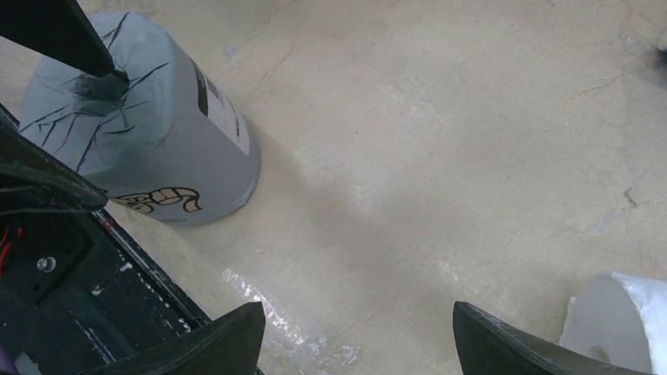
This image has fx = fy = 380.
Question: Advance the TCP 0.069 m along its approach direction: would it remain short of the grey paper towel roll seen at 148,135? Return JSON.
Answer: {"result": true}

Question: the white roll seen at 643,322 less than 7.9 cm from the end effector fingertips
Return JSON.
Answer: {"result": false}

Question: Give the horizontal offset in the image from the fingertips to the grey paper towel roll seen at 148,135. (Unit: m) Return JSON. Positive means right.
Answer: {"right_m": -0.11}

